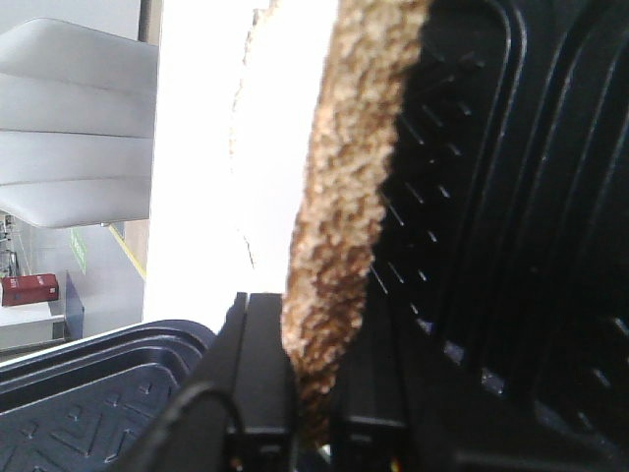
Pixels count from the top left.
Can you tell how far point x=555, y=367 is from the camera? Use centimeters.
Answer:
Its depth is about 11.2 centimeters.
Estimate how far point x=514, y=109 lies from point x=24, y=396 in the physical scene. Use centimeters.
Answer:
Straight line: 18.8 centimeters.
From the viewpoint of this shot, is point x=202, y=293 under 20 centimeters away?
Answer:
no
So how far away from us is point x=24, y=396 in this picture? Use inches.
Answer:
Looks like 6.9 inches.
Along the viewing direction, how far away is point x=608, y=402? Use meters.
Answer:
0.104 meters, roughly.
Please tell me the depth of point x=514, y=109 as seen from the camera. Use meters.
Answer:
Maybe 0.116 meters.
